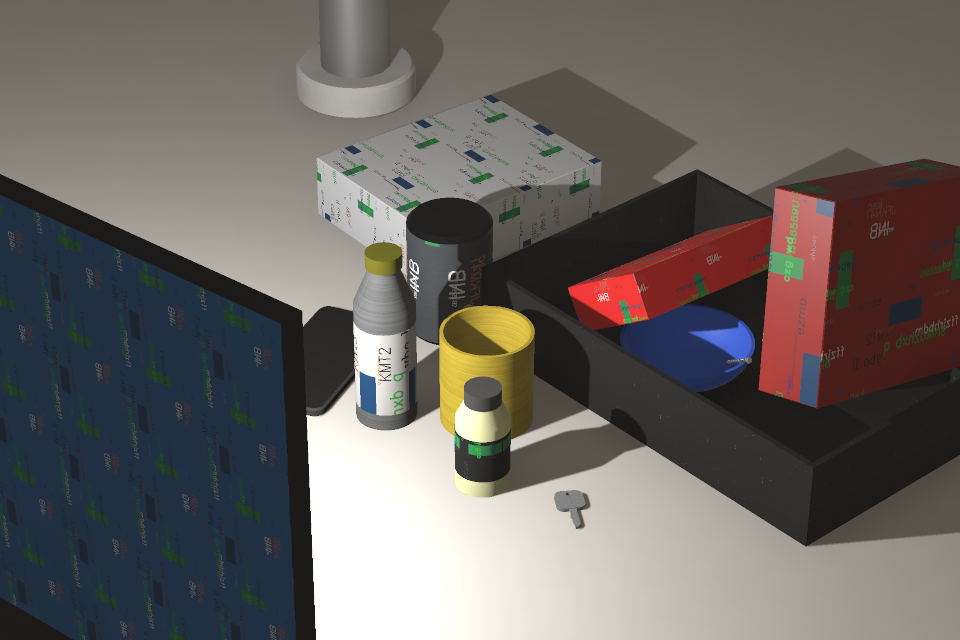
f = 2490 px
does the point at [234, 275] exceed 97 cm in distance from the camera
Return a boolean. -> true
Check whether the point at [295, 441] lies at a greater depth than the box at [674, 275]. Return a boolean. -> false
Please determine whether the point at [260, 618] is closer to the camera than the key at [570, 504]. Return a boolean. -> true
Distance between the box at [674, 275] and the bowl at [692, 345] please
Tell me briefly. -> roughly 9 cm
